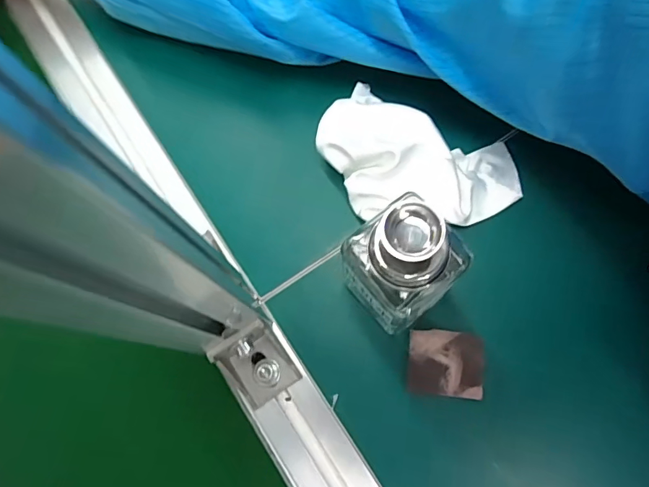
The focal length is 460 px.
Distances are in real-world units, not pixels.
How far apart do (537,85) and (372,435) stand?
232 millimetres

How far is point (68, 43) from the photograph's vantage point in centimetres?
38.2

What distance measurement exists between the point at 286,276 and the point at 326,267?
28 millimetres

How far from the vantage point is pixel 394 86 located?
34.2cm

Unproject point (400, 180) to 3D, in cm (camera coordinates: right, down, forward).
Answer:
(5.1, -4.1, 30.1)

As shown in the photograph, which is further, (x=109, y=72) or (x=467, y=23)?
(x=109, y=72)

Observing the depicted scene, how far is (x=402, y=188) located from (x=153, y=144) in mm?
189

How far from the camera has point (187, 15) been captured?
0.331 m

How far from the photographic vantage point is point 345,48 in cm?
31.2

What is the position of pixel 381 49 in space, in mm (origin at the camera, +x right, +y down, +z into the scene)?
(39, -131, 310)

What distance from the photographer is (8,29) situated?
42.2cm

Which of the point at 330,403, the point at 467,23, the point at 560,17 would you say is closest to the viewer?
the point at 560,17

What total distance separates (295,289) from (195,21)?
200 millimetres

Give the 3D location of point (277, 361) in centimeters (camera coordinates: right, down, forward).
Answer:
(-2.9, 7.5, 29.6)

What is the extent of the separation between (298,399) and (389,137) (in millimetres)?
177

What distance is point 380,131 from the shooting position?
30.2cm

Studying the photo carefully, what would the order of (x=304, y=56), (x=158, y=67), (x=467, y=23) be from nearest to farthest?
(x=467, y=23) → (x=304, y=56) → (x=158, y=67)

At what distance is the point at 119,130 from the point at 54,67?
0.263 feet

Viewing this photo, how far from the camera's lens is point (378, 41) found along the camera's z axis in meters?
0.308

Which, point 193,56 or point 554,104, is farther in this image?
point 193,56

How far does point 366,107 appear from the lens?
316 millimetres

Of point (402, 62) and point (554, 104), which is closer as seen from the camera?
point (554, 104)

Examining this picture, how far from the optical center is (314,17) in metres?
0.297
